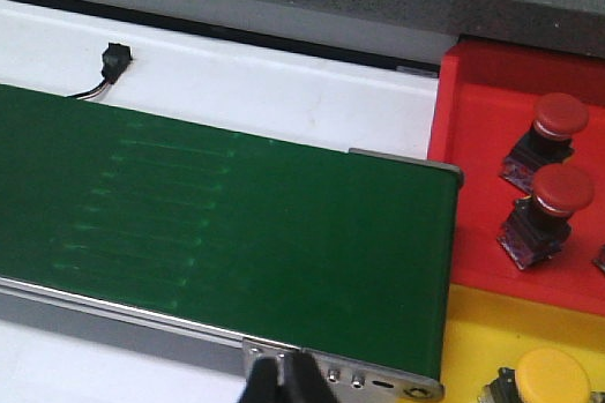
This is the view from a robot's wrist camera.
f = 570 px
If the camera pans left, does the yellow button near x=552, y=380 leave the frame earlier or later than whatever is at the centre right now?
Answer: earlier
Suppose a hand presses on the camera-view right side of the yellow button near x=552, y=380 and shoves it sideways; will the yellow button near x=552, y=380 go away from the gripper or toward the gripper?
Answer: toward the gripper
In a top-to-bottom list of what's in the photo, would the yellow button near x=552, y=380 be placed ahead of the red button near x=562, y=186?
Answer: no
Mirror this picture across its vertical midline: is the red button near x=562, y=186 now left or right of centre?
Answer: left
